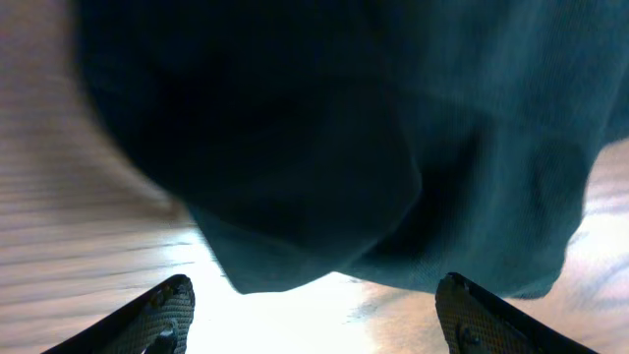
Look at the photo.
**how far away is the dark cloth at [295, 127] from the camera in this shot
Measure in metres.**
0.103 metres

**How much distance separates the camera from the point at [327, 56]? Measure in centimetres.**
10.0 centimetres

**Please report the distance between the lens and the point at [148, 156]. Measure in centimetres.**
9.8 centimetres

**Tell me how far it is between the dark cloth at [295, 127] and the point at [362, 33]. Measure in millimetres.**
37 millimetres

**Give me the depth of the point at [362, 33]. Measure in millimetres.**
101 millimetres

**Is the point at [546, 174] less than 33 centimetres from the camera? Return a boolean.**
True

